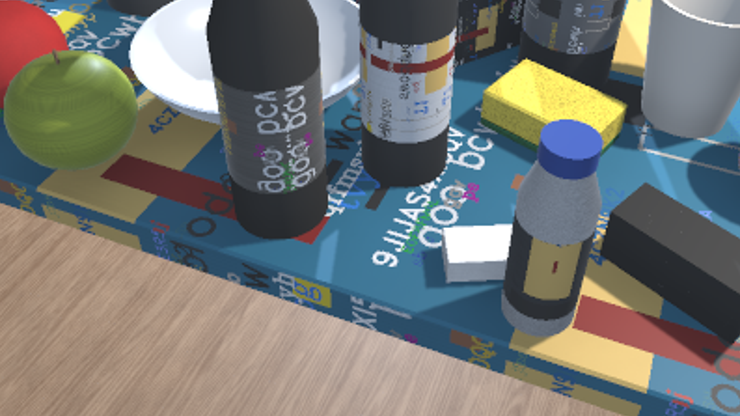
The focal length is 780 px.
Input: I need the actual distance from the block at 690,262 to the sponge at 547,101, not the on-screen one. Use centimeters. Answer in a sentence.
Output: It comes to 16.5 centimetres.
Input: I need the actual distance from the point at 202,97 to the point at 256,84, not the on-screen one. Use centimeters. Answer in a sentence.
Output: It comes to 19.4 centimetres.
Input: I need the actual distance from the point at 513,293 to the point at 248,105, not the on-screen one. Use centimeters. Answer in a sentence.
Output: It comes to 17.8 centimetres.
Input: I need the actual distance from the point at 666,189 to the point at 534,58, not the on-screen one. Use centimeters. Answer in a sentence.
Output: It comes to 14.7 centimetres.
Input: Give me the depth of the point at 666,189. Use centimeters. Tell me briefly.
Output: 52.9 centimetres.
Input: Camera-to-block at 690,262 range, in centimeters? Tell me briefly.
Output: 43.2 centimetres or so.
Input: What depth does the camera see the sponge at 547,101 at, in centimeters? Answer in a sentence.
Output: Its depth is about 54.7 centimetres.
